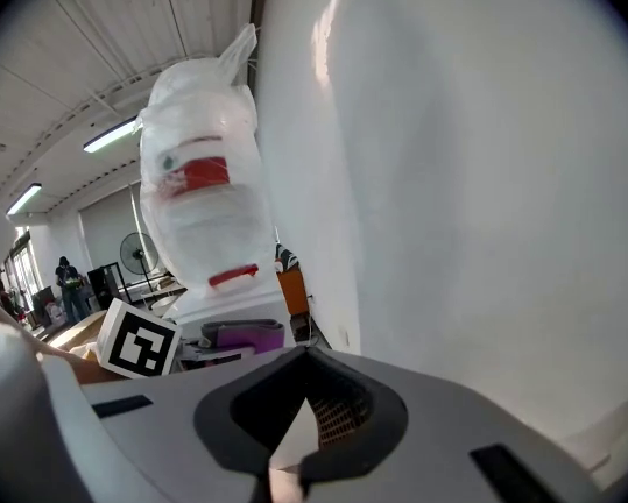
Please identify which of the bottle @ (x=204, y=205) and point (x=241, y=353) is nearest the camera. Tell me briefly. The nearer one is point (x=241, y=353).
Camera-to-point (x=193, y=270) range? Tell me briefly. Roughly 31.4 centimeters.
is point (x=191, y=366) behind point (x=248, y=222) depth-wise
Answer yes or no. No.
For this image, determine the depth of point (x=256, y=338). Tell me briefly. Roughly 23.5 centimeters from the viewpoint.
